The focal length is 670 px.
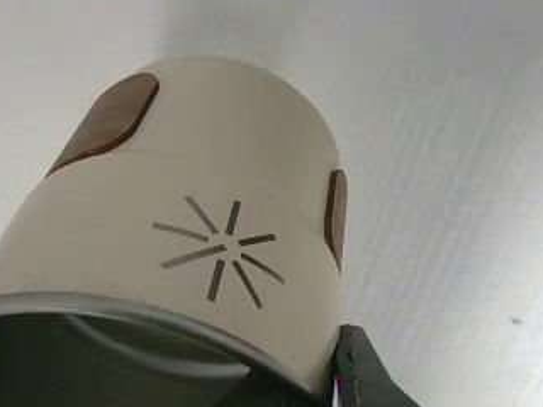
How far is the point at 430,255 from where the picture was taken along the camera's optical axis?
23.2 centimetres

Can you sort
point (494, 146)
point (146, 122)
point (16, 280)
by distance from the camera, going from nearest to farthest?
1. point (16, 280)
2. point (146, 122)
3. point (494, 146)

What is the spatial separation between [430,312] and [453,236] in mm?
30

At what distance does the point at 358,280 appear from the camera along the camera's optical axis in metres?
0.24

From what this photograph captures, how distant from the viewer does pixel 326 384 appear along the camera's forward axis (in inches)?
4.49

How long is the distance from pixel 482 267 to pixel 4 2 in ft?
0.61

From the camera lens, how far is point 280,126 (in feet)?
0.47

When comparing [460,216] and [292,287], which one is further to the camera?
[460,216]

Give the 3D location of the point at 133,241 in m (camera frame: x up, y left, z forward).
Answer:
(-0.006, 0.022, 0.108)

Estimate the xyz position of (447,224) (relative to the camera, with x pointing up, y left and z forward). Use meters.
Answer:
(-0.007, -0.061, 0.228)

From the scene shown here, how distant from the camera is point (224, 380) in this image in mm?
158

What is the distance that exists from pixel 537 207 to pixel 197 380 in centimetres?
13.2

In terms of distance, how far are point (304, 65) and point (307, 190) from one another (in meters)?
0.09

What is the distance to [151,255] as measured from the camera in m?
0.11

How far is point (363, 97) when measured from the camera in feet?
0.73

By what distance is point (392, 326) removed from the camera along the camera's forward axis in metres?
0.24

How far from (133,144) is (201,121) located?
1.5 centimetres

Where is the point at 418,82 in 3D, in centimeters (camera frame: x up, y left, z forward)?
(3.9, -4.8, 21.8)

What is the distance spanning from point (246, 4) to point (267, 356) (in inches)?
5.76

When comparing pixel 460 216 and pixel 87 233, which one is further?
pixel 460 216

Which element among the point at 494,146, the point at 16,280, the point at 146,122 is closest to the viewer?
the point at 16,280

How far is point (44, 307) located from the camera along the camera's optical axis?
0.332 ft

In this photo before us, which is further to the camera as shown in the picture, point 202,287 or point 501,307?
point 501,307
